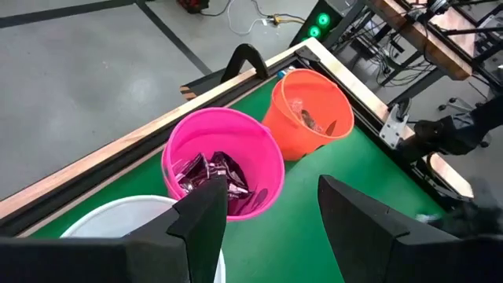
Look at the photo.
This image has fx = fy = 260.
in this photo, which way does the orange bucket seen at (310, 110) have to slide to end up at the pink bucket seen at (224, 157): right or left?
left
Which side is the pink bucket seen at (224, 157) on compared to the white bucket seen at (118, 220) in the image, right or left?
right
Which is it for the orange bucket seen at (310, 110) to reach the white bucket seen at (118, 220): farther from the camera, or closer to it?
closer
down or up in the image to keep the gripper away from the white bucket seen at (118, 220)?
up
i need to know: does the white bucket seen at (118, 220) go farther from the camera or closer to the camera when it's moved to the pink bucket seen at (224, 157)?
farther
